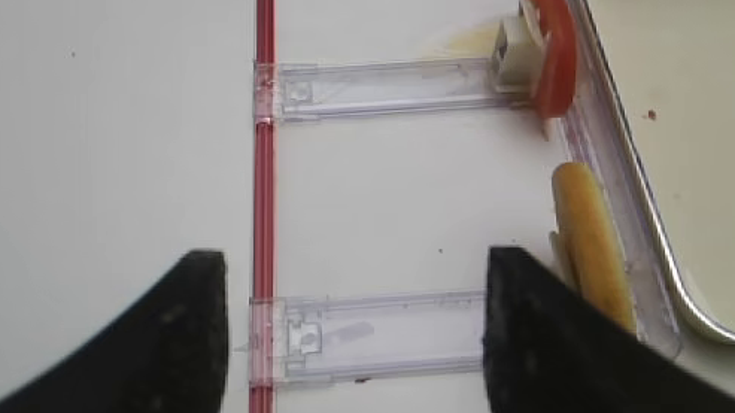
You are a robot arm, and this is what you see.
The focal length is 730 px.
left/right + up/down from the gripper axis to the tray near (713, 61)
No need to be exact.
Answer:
It's 21 centimetres right and 5 centimetres down.
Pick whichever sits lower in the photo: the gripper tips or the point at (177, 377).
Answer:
In the photo, the point at (177, 377) appears lower than the gripper tips.
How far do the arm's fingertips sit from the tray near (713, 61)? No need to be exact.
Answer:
The gap is 36 centimetres.
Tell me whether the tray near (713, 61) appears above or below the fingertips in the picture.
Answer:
The tray near (713, 61) appears above the fingertips in the picture.
